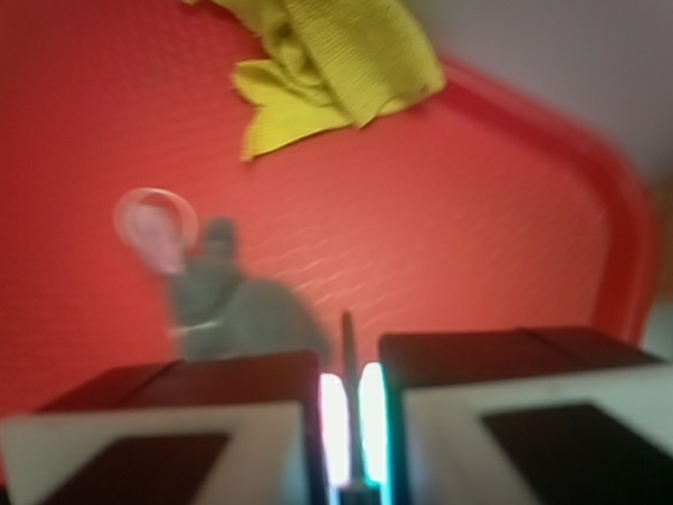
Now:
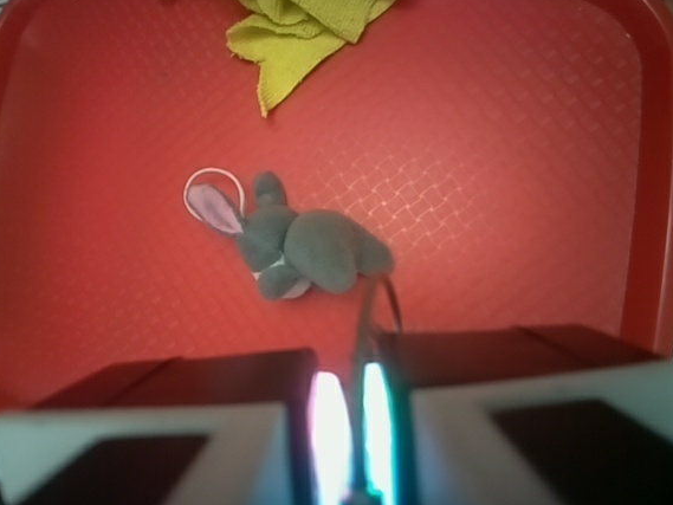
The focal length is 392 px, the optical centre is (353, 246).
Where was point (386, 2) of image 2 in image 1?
[400, 104]
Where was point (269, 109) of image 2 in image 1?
[251, 155]
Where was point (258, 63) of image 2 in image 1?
[258, 106]
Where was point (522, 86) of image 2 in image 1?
[502, 224]
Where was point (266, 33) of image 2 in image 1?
[277, 83]
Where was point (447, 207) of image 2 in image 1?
[405, 316]
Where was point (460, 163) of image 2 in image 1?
[428, 278]
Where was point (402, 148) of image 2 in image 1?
[376, 243]
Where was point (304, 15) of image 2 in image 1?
[321, 82]
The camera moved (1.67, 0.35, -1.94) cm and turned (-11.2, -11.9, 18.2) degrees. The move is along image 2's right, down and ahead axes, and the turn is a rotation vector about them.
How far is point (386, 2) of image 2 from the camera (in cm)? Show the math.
In image 1: (400, 104)
Lens distortion: too large to triangulate
Estimated depth ≈ 19.4 cm
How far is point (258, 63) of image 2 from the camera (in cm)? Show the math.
In image 1: (258, 106)
Lens distortion: small
Corrected for the turn = (258, 106) rotated by (11.2, 11.9, -18.2) degrees = (283, 48)
Shift in x = 283 − 258 = 25 px
Pixels from centre = 283 − 353 = -70 px
Depth = (focal length × move right − pixels from centre × move ahead) ÷ shift = (392 × 1.67 − (-70) × (-1.94)) ÷ 25 = (654.64 − 135.8) ÷ 25 = 518.84 ÷ 25 = 20.8 cm
